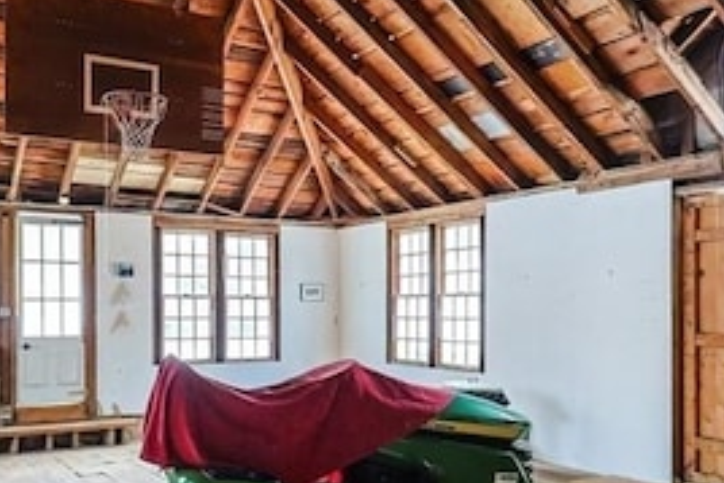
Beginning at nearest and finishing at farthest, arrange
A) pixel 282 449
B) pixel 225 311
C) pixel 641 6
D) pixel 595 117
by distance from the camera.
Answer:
pixel 282 449
pixel 641 6
pixel 595 117
pixel 225 311

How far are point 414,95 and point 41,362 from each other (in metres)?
4.85

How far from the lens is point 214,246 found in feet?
32.0

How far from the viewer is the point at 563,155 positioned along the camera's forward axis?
287 inches

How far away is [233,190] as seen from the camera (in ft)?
31.8

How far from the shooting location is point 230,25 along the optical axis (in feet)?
24.9

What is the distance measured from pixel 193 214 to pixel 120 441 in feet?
9.35

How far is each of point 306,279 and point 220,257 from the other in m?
1.19

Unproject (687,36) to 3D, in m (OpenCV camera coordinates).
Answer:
(2.30, -1.45, 5.99)

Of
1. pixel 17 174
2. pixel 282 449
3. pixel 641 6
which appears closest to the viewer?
pixel 282 449

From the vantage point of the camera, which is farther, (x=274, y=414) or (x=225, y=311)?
(x=225, y=311)

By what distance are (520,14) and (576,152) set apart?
1402mm

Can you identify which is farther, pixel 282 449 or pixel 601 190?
pixel 601 190

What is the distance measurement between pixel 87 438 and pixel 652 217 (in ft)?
19.6

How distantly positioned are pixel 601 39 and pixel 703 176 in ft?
4.33

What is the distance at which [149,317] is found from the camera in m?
9.12

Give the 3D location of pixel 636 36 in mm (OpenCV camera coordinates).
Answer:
(1874, -1413, 5787)

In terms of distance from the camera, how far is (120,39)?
6.32m

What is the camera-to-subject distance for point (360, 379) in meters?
3.56

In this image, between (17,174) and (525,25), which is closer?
(525,25)

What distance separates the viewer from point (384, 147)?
8588mm

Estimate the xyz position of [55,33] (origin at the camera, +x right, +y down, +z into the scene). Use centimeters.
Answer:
(-238, -160, 601)

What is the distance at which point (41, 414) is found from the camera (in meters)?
8.22
